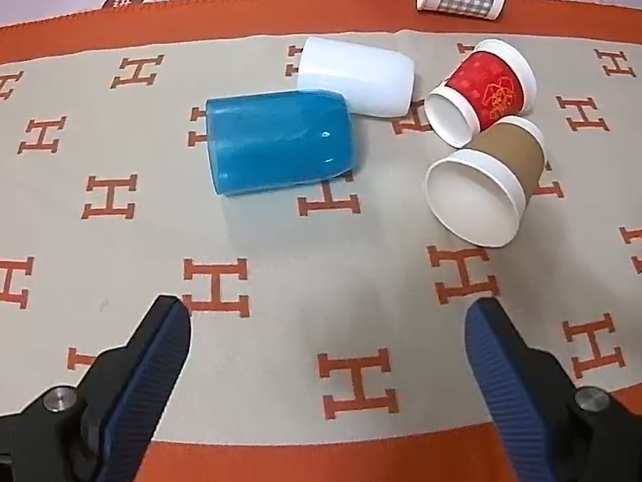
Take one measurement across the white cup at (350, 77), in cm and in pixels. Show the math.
Real size ~ 9.6 cm
Edges: (298, 67), (414, 90)
Apparent size = sqrt((414 - 298)**2 + (90 - 67)**2) = 118 px
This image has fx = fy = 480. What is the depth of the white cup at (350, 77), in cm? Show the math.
Distance from the camera = focal length * real size / apparent size = 480 * 9.6 / 118 = 39.1 cm
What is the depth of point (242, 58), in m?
0.472
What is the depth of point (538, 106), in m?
0.444
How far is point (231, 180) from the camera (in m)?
0.346
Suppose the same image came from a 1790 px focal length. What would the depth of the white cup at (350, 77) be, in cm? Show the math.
Distance from the camera = focal length * real size / apparent size = 1790 * 9.6 / 118 = 145.6 cm
